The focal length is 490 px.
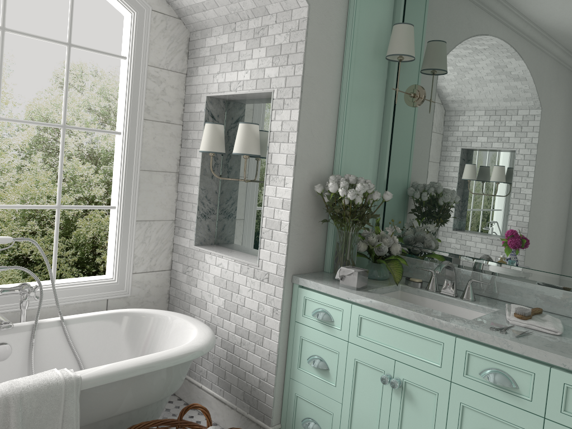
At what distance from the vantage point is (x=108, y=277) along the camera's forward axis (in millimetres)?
3486

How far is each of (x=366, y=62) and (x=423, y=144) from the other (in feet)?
2.14

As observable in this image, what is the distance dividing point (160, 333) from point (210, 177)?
115cm

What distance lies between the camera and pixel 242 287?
3.23m

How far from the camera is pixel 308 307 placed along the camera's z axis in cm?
293

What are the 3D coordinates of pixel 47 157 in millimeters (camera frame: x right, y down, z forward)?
(-3838, -586, 7955)

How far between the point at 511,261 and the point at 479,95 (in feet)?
3.27

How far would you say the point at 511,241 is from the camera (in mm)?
2814

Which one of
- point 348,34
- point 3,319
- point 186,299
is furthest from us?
point 186,299

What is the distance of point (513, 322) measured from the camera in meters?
2.36

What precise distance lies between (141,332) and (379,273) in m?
1.59

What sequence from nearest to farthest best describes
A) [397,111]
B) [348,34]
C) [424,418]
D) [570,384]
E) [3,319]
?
[570,384] → [424,418] → [3,319] → [348,34] → [397,111]

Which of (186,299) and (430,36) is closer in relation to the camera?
(430,36)

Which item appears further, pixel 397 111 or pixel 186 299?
pixel 186 299

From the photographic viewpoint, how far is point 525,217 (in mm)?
2764

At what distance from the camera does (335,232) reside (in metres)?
3.18

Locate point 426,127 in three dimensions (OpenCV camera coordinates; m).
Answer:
(0.91, -0.43, 3.21)

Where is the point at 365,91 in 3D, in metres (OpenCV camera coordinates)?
(0.52, -0.67, 3.25)

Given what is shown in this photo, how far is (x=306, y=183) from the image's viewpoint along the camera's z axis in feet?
9.91

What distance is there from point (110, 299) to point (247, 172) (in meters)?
1.32

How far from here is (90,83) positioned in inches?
328

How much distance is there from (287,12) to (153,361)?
2126mm
